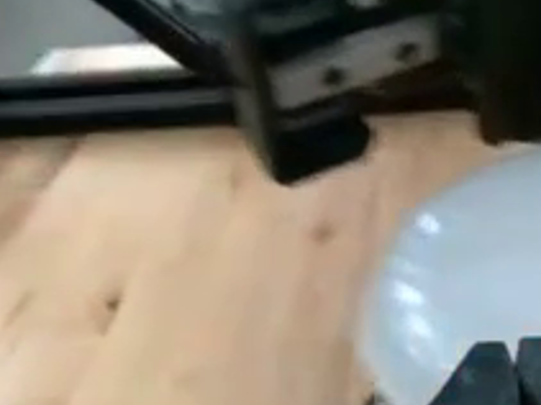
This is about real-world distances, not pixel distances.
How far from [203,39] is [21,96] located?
15.6 cm

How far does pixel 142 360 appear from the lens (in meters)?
0.409

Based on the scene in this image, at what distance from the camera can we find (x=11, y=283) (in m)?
0.487

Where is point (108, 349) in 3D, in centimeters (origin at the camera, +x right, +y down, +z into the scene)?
(-7.6, 7.2, 41.9)

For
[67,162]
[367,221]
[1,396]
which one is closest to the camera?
[1,396]

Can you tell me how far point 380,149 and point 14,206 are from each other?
0.237m

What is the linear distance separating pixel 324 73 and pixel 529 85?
50 millimetres

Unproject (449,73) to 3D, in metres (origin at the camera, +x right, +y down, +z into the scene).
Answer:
(0.047, -0.034, 0.214)

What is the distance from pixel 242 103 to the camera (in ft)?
0.672

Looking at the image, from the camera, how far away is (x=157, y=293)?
45.6 centimetres

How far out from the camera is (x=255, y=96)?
0.643 feet

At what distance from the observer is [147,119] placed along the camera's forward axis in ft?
2.104

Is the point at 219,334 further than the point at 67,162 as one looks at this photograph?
No

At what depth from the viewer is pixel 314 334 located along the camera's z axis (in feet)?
1.320

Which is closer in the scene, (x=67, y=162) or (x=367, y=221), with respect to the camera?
(x=367, y=221)

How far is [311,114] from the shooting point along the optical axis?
0.206m

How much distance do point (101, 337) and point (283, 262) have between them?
101mm

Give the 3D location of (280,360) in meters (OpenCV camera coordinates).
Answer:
(0.006, 0.074, 0.390)

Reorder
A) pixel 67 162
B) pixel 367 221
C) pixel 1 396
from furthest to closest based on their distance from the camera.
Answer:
pixel 67 162 → pixel 367 221 → pixel 1 396

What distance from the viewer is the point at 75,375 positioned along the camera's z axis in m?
0.406

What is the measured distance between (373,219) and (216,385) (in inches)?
5.97

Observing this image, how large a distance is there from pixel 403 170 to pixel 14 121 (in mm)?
302
